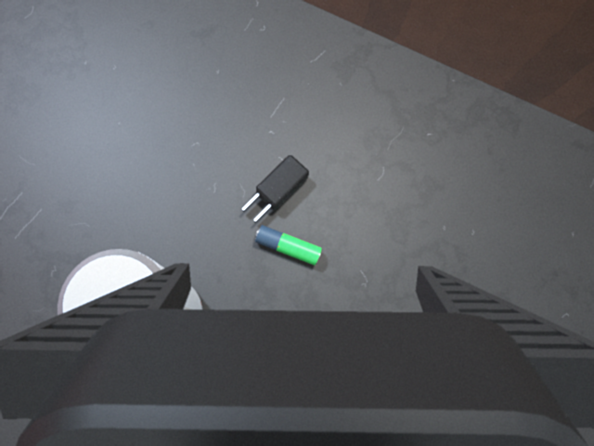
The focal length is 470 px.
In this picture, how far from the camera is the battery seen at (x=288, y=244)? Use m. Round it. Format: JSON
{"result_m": 0.36}

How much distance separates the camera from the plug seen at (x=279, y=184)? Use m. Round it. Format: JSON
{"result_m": 0.36}

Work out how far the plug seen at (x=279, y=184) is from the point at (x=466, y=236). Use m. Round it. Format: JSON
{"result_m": 0.16}

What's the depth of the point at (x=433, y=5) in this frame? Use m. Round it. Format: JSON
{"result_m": 0.80}

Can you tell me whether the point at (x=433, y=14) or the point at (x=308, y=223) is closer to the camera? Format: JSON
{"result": "point at (x=308, y=223)"}

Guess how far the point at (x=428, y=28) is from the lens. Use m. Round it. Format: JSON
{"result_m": 0.86}

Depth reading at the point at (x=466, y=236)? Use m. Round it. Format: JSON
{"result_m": 0.38}

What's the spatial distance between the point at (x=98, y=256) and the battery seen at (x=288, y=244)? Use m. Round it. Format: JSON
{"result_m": 0.16}

